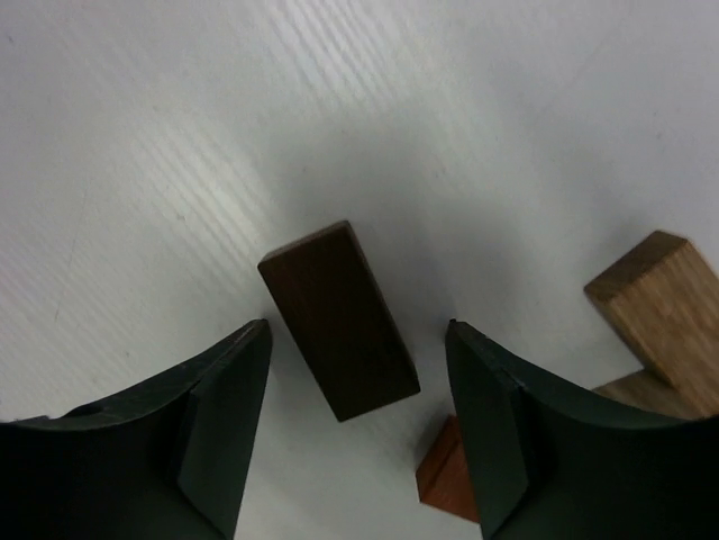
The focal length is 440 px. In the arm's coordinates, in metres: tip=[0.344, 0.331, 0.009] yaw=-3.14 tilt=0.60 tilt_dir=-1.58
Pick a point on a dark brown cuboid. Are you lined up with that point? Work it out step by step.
Dark brown cuboid: pixel (337, 321)
Where the gripper would land if it went straight down: (355, 330)
Error right in the picture ≈ -0.005 m
Error up in the picture ≈ 0.008 m
Picture right, in the arm's axes = (cos(yaw), sin(yaw)) = (cos(-3.14), sin(-3.14)) = (-1.000, -0.002)
Picture up, in the arm's axes = (-sin(yaw), cos(yaw)) = (0.002, -1.000)
Move = error right × picture right + error up × picture up = -0.005 × (-1.000, -0.002) + 0.008 × (0.002, -1.000) = (0.005, -0.008) m
New position = tip + move = (0.344, 0.331) + (0.005, -0.008) = (0.349, 0.323) m
Distance to move = √(0.005² + (-0.008)²) = 0.009 m
Lined up (within 0.02 m)? 0.009 < 0.02, so yes
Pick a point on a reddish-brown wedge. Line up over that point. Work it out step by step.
Reddish-brown wedge: pixel (444, 478)
Where the gripper would land if it went straight down: (355, 330)
Error right in the picture ≈ 0.030 m
Error up in the picture ≈ -0.050 m
Picture right, in the arm's axes = (cos(yaw), sin(yaw)) = (cos(-3.14), sin(-3.14)) = (-1.000, -0.002)
Picture up, in the arm's axes = (-sin(yaw), cos(yaw)) = (0.002, -1.000)
Move = error right × picture right + error up × picture up = 0.030 × (-1.000, -0.002) + (-0.050) × (0.002, -1.000) = (-0.030, 0.050) m
New position = tip + move = (0.344, 0.331) + (-0.030, 0.050) = (0.314, 0.381) m
Distance to move = √((-0.030)² + 0.050²) = 0.058 m
Lined up before the move (within 0.02 m)? 0.058 ≥ 0.02, so no
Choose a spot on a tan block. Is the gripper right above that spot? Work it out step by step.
Tan block: pixel (657, 298)
Where the gripper would land if it went straight down: (355, 330)
Error right in the picture ≈ 0.091 m
Error up in the picture ≈ 0.015 m
Picture right, in the arm's axes = (cos(yaw), sin(yaw)) = (cos(-3.14), sin(-3.14)) = (-1.000, -0.002)
Picture up, in the arm's axes = (-sin(yaw), cos(yaw)) = (0.002, -1.000)
Move = error right × picture right + error up × picture up = 0.091 × (-1.000, -0.002) + 0.015 × (0.002, -1.000) = (-0.091, -0.015) m
New position = tip + move = (0.344, 0.331) + (-0.091, -0.015) = (0.253, 0.316) m
Distance to move = √((-0.091)² + (-0.015)²) = 0.092 m
Lined up (within 0.02 m)? 0.092 ≥ 0.02, so no
